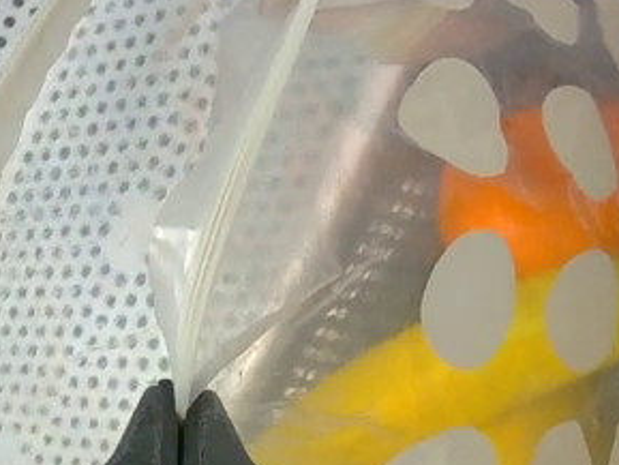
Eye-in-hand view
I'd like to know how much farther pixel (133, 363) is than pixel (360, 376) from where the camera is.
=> approximately 239 millimeters
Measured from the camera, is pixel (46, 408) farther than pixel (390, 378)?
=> yep
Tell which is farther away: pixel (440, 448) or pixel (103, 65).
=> pixel (103, 65)
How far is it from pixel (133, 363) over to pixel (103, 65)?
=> approximately 153 millimeters
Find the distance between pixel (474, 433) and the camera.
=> approximately 187 millimeters
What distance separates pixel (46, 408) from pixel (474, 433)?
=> approximately 301 millimeters
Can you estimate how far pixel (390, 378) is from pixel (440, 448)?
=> approximately 22 millimeters
